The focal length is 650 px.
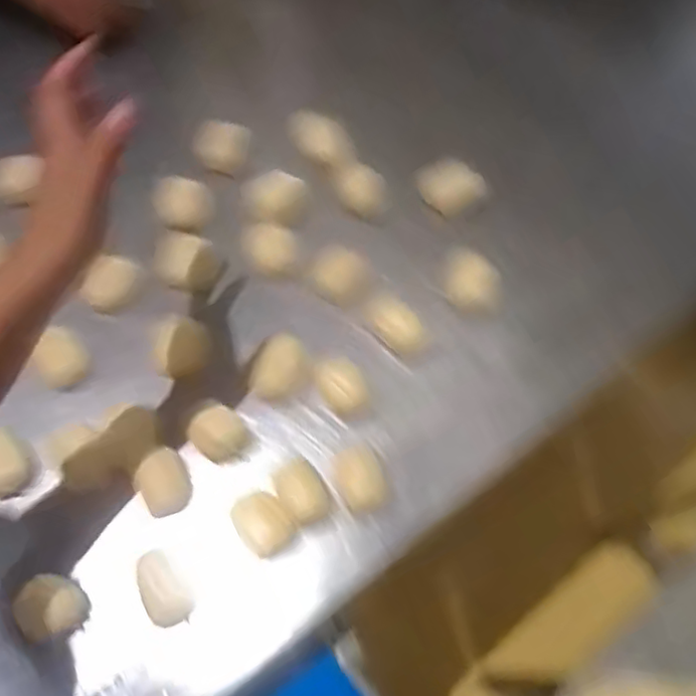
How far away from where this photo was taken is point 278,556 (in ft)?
1.87

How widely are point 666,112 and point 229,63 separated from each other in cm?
97.5

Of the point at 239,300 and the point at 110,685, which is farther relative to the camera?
the point at 239,300

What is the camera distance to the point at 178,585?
528 millimetres

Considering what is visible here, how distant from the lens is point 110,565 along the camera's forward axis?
1.844 ft

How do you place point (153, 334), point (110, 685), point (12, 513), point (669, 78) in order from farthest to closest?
point (669, 78), point (153, 334), point (12, 513), point (110, 685)

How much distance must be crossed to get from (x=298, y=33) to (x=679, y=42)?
848mm

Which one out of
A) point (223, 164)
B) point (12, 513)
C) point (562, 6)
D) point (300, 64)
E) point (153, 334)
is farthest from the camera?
point (562, 6)

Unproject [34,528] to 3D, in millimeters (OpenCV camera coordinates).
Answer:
(-275, 159, 567)

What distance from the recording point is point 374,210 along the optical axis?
28.07 inches

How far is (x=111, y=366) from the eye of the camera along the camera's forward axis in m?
0.65

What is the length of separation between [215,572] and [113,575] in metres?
0.09

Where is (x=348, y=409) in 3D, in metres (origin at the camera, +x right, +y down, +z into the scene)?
(0.001, 0.060, 0.619)

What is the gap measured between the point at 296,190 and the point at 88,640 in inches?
18.71

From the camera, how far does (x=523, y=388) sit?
62.0cm

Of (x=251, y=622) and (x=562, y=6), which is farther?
(x=562, y=6)

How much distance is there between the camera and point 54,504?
57.7 cm

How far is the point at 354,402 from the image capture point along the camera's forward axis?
0.62 meters

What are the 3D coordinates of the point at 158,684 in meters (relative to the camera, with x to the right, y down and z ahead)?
(-0.157, 0.278, 0.524)

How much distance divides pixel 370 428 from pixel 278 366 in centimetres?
10.9

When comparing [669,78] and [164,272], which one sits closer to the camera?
[164,272]

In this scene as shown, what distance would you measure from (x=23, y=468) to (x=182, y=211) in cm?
29.6

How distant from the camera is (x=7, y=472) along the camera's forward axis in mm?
585
